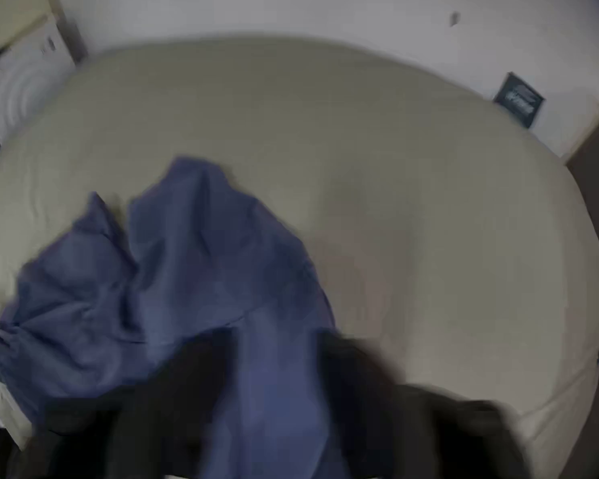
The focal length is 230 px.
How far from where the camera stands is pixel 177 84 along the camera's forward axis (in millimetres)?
307

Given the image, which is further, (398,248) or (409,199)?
(409,199)

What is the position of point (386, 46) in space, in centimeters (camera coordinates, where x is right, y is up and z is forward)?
(24.4, 50.0, 43.3)

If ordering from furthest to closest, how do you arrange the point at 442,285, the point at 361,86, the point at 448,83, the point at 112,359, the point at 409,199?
the point at 448,83 → the point at 361,86 → the point at 409,199 → the point at 442,285 → the point at 112,359

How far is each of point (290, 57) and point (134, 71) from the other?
378 mm

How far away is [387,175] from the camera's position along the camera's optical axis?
0.805ft

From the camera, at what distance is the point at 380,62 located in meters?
0.375

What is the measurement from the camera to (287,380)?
0.503 feet

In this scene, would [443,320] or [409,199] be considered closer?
[443,320]

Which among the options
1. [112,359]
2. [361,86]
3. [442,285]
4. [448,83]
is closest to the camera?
[112,359]

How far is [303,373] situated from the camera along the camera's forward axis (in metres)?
0.155

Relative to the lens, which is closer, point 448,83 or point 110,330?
point 110,330

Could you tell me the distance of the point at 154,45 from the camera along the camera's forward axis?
417mm

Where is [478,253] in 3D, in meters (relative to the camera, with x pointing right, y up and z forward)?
(0.211, -0.018, 0.217)

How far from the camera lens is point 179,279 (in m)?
0.166

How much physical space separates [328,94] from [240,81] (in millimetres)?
146

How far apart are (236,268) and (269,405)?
0.113 metres

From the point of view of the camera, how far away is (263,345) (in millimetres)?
161

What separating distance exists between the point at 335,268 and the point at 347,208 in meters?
0.062

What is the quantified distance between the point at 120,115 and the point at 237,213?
0.323 meters

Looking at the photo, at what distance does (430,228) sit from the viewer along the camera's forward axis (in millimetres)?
223

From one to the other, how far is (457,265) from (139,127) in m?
0.458

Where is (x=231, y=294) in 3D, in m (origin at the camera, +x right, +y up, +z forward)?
(-0.054, -0.044, 0.173)
